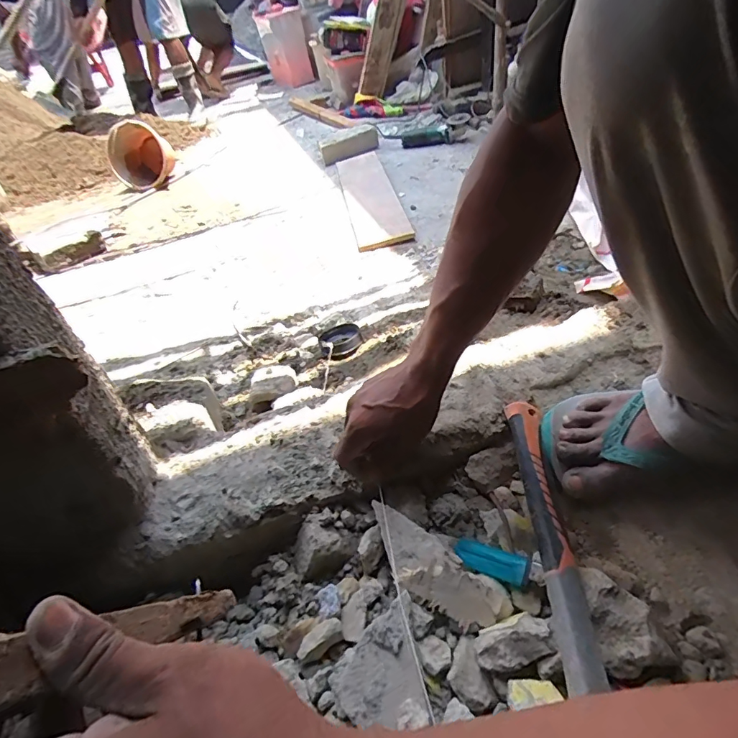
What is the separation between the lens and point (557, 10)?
9.47 inches

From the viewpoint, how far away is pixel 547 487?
0.415 meters

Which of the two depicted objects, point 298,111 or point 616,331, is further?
point 298,111

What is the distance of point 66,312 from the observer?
1.233 metres

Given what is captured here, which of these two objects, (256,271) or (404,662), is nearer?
(404,662)

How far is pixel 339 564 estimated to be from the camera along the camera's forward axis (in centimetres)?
45.3

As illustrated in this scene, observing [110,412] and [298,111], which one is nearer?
[110,412]

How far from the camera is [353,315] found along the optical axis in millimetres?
965

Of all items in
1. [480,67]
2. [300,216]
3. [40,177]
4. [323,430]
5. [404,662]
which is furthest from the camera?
[40,177]

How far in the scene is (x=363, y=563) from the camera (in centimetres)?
43.4

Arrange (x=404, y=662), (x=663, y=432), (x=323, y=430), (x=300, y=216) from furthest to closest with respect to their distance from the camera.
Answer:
(x=300, y=216) → (x=323, y=430) → (x=663, y=432) → (x=404, y=662)

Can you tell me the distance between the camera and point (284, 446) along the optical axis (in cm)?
50.6

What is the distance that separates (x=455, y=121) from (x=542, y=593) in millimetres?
1764

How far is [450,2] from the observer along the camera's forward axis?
190.1 cm

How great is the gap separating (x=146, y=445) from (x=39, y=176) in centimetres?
239.6

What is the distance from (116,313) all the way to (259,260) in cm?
40.8

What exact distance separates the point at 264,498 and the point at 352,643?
15.9 centimetres

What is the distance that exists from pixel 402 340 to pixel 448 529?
1.363 ft

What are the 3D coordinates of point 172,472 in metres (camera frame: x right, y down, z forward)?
(-0.218, 0.115, 0.506)

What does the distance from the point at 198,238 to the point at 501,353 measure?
1234mm

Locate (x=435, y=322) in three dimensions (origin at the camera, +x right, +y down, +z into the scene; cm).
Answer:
(6.0, -4.2, 41.1)

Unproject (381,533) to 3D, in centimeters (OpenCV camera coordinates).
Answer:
(1.3, 15.9, 43.8)

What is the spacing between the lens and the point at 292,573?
1.501ft
